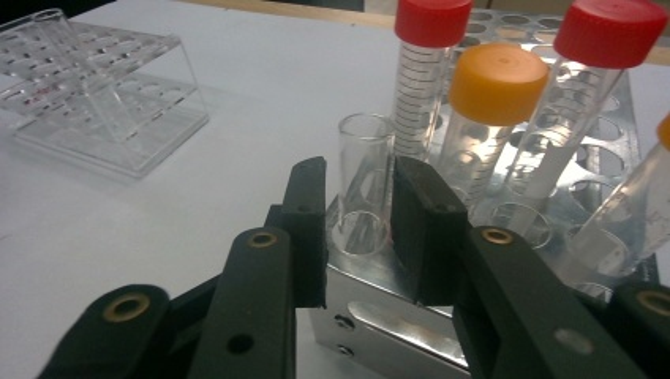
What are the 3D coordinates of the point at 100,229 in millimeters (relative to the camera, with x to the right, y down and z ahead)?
(-149, 26, 217)

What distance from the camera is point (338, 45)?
39.1 centimetres

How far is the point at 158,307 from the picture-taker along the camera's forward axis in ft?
0.182

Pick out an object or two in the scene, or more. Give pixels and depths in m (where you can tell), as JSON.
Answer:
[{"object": "uncapped clear tube", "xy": [364, 158]}, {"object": "metal rack", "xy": [395, 324], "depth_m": 0.116}, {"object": "orange-capped tube", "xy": [496, 84], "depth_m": 0.076}, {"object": "red-capped tube", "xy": [430, 19], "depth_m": 0.093}]

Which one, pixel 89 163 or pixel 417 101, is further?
pixel 89 163

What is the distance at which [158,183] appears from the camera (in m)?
0.244

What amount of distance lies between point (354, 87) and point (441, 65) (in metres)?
0.227

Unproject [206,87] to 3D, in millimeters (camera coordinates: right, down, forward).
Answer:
(-127, -100, 338)

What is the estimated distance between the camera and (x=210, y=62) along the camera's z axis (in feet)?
1.240

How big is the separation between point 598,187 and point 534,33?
0.140 m

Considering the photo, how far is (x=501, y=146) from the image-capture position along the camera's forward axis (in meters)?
0.092

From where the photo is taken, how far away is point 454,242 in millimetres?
75

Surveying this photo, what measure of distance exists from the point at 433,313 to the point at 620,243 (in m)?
0.054

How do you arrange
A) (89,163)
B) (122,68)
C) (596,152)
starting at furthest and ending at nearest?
1. (89,163)
2. (122,68)
3. (596,152)

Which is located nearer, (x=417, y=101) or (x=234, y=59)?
(x=417, y=101)

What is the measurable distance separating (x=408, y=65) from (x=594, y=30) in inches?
1.85

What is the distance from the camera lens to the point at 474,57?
0.268ft

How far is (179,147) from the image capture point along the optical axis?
273mm
